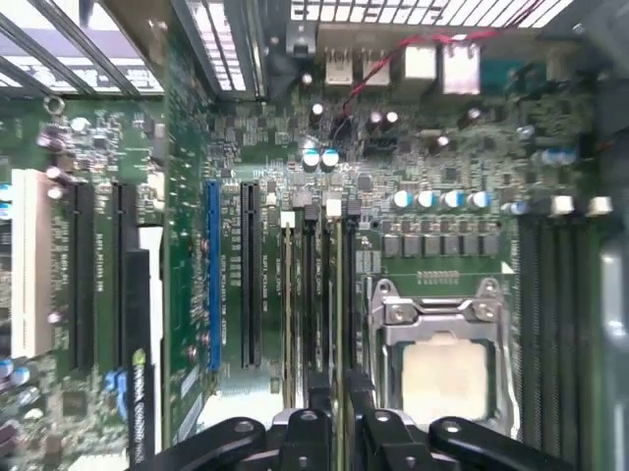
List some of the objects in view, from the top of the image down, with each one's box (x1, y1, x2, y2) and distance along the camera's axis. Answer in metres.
red cable: [342, 0, 543, 115], 0.162 m
green circuit board: [164, 31, 213, 444], 0.145 m
green circuit board: [201, 90, 593, 425], 0.193 m
green circuit board: [0, 100, 162, 470], 0.188 m

